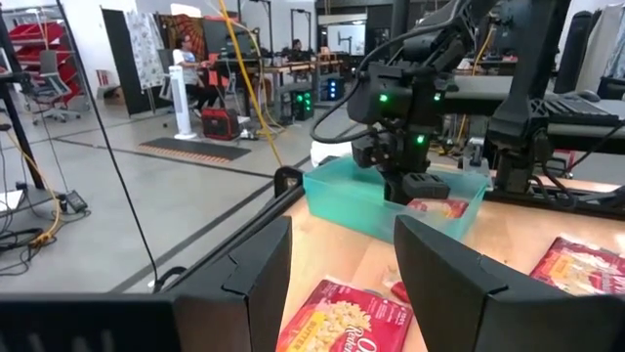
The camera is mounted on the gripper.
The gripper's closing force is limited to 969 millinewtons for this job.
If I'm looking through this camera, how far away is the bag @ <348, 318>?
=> 0.31 m.
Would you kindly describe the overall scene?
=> A black robotic arm with green lights reaches into a translucent container on a light wooden tabletop, with red food packets lying nearby. Dark gripper fingers frame the bottom of the view. Behind the table is a large workspace with a grey floor, cables, equipment and people at desks.
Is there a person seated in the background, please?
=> Yes, there is.
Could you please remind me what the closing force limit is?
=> 969 millinewtons
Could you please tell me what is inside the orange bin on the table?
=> The bin is teal, and it holds a red packet.
